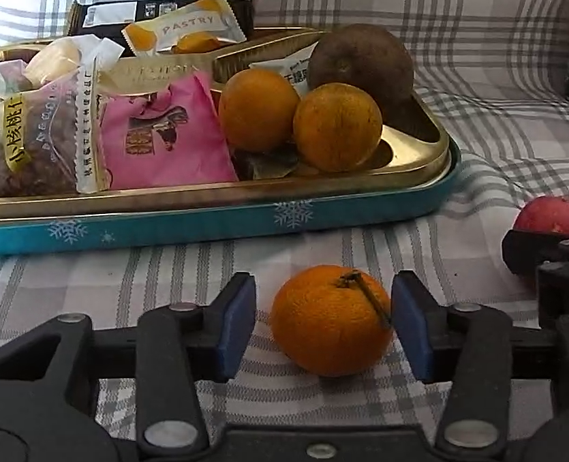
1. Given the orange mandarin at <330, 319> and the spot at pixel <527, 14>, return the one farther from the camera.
The spot at pixel <527, 14>.
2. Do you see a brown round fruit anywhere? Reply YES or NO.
YES.
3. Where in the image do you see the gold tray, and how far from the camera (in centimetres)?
<407, 168>, 22.4 cm
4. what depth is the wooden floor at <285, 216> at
Not in frame.
